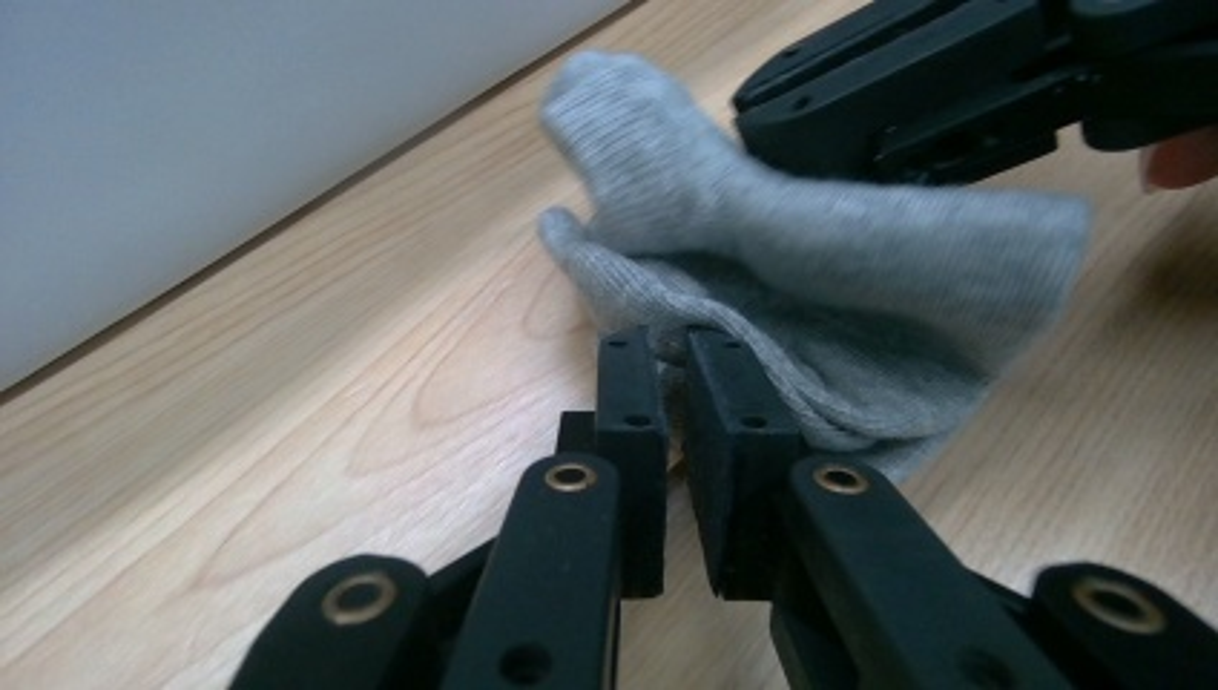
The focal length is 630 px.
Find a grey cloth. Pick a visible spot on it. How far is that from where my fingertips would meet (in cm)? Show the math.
Where the fingertips would meet: at (662, 387), depth: about 11.4 cm
Grey cloth: at (886, 288), depth: about 8.7 cm
Ahead = object depth - fingertip depth = 8.7 - 11.4 = -2.7 cm
Right of the fingertips: about 2.9 cm
Down from the fingertips: about -1.5 cm
Distance = sqrt(ahead^2 + right^2 + down^2) = sqrt((-2.7)^2 + 2.9^2 + (-1.5)^2) = 4.2 cm
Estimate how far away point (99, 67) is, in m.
0.108
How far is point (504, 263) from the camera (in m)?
0.149
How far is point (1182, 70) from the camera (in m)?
0.072
